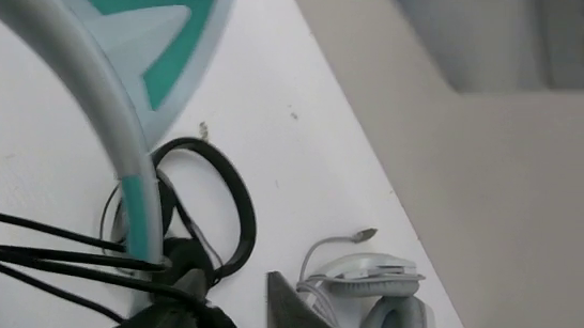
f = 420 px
sideways offset of the teal-outlined cat ear at pixel (157, 20) from fingertips: Left by 0.019 m.
fingertip plane to the teal-outlined cat ear at pixel (157, 20): 0.030 m.
